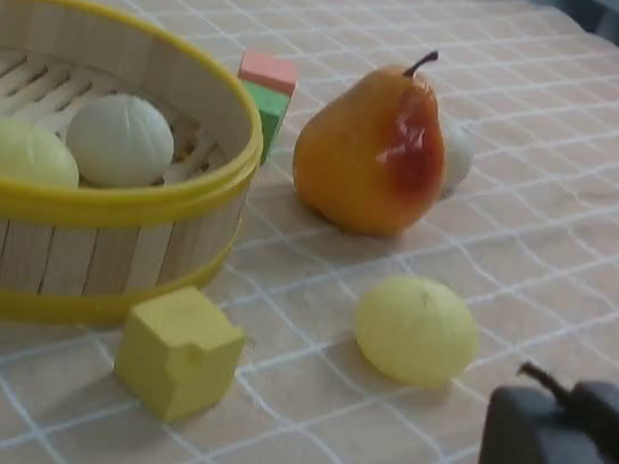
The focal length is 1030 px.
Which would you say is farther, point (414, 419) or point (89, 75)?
point (89, 75)

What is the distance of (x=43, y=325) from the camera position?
0.438 metres

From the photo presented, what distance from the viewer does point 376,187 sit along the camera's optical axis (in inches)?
21.71

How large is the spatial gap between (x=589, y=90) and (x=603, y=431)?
940mm

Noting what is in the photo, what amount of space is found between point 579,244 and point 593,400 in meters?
0.601

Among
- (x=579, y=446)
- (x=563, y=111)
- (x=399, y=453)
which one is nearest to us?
(x=579, y=446)

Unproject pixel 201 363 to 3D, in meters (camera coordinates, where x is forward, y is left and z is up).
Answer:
(0.407, 0.042, -0.052)

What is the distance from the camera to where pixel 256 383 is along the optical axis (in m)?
0.459

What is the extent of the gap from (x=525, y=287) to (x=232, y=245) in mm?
200

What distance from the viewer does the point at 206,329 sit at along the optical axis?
0.422 m

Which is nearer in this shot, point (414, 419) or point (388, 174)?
point (414, 419)

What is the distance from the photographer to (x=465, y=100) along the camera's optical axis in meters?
0.882

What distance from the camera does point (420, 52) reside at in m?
0.960

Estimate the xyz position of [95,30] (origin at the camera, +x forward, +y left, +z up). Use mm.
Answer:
(582, 122, 116)

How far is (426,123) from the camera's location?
1.856 ft

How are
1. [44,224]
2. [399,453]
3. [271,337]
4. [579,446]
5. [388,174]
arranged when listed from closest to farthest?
1. [579,446]
2. [44,224]
3. [399,453]
4. [271,337]
5. [388,174]

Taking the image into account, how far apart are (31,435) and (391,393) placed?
17.5 centimetres

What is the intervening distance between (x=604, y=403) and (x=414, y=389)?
1.268ft

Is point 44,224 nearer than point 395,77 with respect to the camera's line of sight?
Yes

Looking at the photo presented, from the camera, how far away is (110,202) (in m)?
0.413

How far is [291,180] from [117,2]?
27.3 cm

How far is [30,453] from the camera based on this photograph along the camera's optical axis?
37.5 centimetres

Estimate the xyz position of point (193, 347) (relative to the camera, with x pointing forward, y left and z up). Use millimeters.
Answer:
(409, 46, -46)
